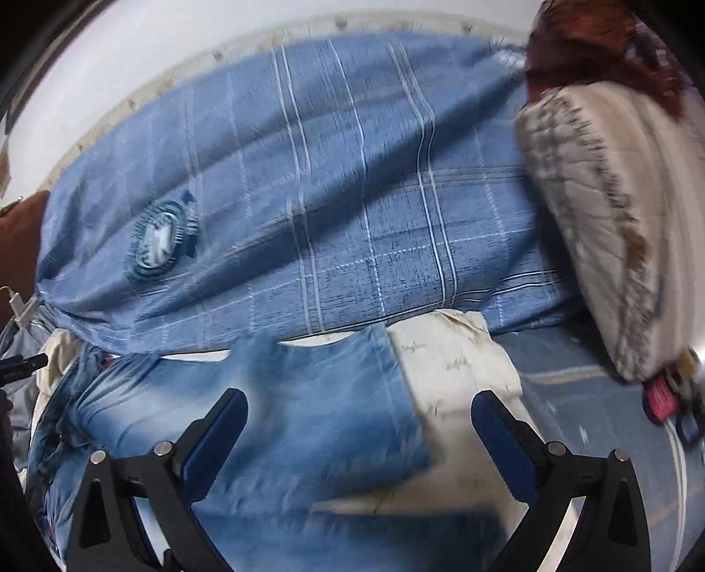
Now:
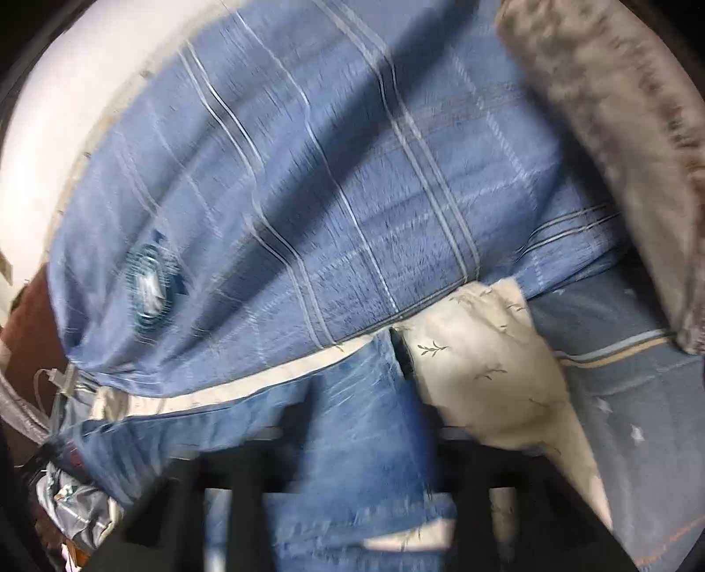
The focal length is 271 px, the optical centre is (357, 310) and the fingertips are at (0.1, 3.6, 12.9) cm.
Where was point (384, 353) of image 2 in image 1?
[377, 337]
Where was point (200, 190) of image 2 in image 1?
[246, 171]
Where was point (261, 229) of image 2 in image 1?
[296, 215]
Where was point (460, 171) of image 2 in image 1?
[457, 220]
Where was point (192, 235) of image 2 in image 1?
[223, 206]
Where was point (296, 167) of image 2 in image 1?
[344, 178]
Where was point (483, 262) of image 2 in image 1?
[459, 292]
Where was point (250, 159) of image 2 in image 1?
[301, 162]
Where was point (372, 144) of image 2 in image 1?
[398, 183]
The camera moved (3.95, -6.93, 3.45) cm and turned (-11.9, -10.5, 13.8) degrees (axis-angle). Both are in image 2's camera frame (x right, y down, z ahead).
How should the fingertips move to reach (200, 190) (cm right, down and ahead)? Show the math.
Same point in image 1: (246, 171)
Lens distortion: too large to triangulate
Depth ~ 24.1 cm
Right of the camera ~ -17.3 cm
Down from the camera ~ -13.2 cm
Offset = (right, down, depth) - fingertips = (-17.3, -13.2, 24.1) - (0.1, 3.6, 12.9) = (-17.4, -16.8, 11.2) cm
Would closing now pinch that exact spot? no
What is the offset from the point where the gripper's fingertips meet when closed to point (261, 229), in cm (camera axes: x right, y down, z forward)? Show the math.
Same point in image 1: (296, 215)
Lens distortion: small
With the camera's turn undone = (296, 215) rotated by (11.9, 10.5, -13.8) degrees = (314, 164)
Parallax in y = 164 - 229 = -65 px
Pixels from centre = 164 - 310 = -146 px
Depth = (focal length * move down - pixels from centre * move ahead) / parallax = (271 * (-6.93) - (-146) * 3.45) / (-65) = (-1878.03 - (-503.7)) / (-65) = -1374.33 / (-65) = 21.1 cm
Right of the camera ~ -8.2 cm
Down from the camera ~ -6.9 cm
Offset = (right, down, depth) - fingertips = (-8.2, -6.9, 21.1) - (0.1, 3.6, 12.9) = (-8.3, -10.5, 8.2) cm
Would closing now pinch that exact spot? no
